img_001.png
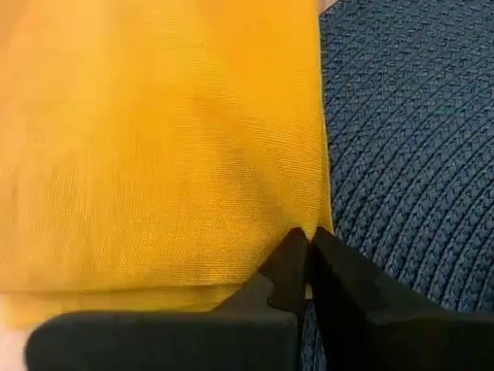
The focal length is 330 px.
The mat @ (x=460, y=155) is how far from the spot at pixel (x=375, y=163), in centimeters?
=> 3.0
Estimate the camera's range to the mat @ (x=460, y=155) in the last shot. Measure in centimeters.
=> 10.8
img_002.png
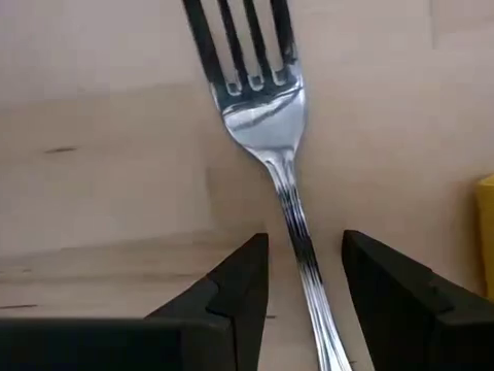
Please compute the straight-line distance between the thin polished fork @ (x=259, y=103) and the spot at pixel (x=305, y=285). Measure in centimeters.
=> 6.4
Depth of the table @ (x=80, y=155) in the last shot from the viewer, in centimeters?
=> 11.8
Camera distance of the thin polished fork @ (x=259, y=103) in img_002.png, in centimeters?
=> 10.7
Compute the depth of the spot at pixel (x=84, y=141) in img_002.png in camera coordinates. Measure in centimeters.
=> 11.7
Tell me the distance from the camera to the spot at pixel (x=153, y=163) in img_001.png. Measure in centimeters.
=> 11.7
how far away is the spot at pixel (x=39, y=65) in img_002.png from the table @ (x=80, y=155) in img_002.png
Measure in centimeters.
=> 3.1
